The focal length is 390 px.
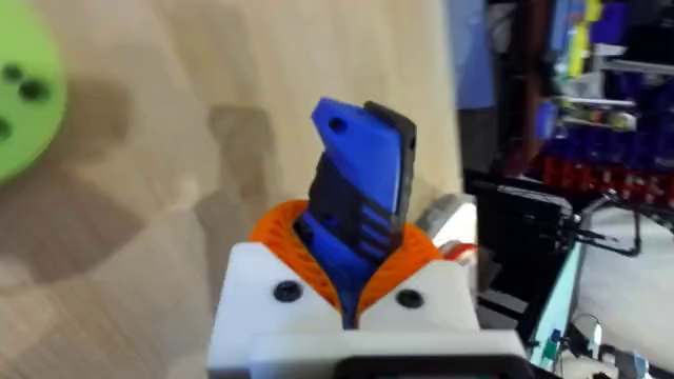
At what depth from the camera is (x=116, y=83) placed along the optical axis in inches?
6.67

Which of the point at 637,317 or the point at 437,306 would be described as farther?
the point at 637,317

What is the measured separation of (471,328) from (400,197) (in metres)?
0.049

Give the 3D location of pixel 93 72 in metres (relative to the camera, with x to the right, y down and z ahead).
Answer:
(-0.104, -0.047, 0.162)

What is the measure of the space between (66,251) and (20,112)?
0.065m

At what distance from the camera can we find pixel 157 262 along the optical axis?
0.202 meters

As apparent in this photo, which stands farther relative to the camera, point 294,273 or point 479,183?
point 479,183

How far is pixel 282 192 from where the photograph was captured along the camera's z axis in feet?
0.859

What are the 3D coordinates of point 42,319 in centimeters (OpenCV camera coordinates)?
(-12.8, 5.8, 16.5)

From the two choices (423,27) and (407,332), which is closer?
(407,332)

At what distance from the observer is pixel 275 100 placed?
0.241 metres

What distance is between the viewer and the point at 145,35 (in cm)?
17.5

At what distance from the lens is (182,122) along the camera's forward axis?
0.644 ft

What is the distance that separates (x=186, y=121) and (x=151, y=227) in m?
0.057

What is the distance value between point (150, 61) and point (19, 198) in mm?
78

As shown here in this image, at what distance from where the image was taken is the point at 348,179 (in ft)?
0.462

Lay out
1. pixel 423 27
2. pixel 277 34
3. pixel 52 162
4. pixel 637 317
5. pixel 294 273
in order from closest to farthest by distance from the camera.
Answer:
pixel 294 273 < pixel 52 162 < pixel 277 34 < pixel 423 27 < pixel 637 317

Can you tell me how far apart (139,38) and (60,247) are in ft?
0.322

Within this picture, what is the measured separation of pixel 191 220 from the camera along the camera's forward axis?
21.1cm

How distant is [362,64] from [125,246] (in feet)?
0.684

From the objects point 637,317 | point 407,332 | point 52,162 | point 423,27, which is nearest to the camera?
point 407,332

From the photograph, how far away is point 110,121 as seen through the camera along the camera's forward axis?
0.170 metres

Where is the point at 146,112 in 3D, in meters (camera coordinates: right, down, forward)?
(-0.092, -0.034, 0.182)
